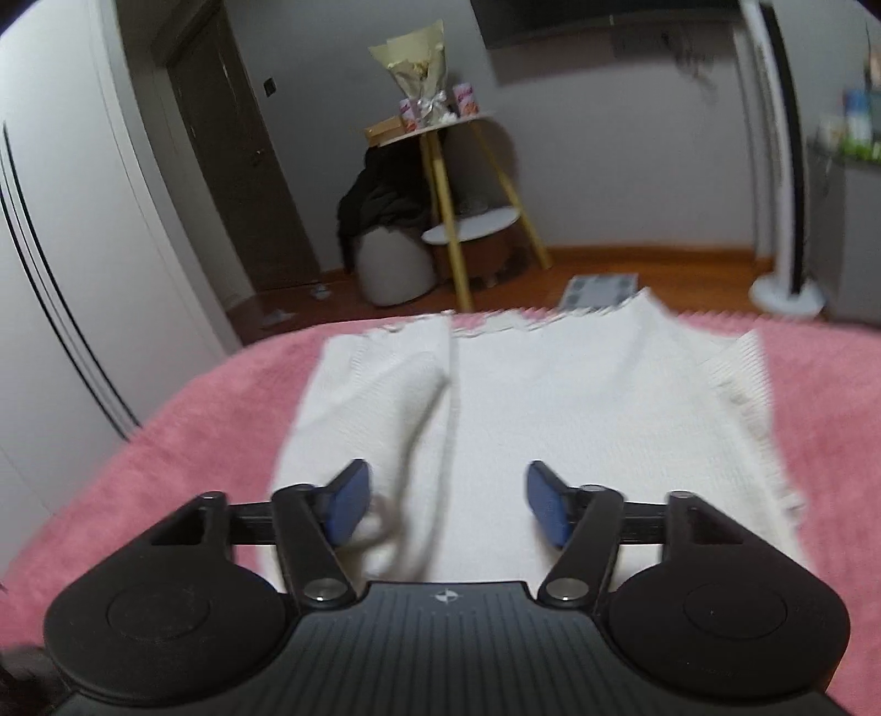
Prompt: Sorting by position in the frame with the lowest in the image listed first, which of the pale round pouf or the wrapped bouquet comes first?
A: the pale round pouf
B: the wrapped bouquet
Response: A

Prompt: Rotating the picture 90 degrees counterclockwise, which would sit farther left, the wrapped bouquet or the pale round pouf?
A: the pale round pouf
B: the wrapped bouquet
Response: B

